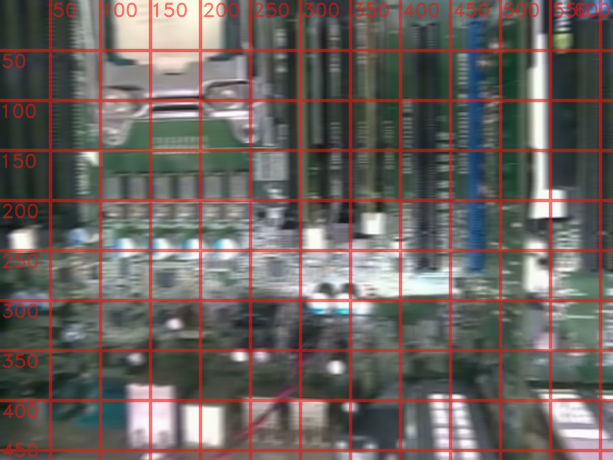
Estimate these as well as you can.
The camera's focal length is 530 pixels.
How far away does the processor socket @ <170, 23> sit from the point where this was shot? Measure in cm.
~19.9 cm
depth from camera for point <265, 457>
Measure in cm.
~18.7 cm
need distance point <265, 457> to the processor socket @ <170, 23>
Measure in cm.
~16.2 cm
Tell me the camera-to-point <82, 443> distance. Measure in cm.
~20.4 cm
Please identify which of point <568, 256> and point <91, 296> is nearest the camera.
Point <568, 256>
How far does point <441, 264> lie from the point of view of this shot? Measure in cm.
~19.8 cm
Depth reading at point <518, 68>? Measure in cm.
~12.2 cm
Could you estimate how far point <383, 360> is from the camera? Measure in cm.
~20.7 cm
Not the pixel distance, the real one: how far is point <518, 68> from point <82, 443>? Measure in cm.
~19.6 cm
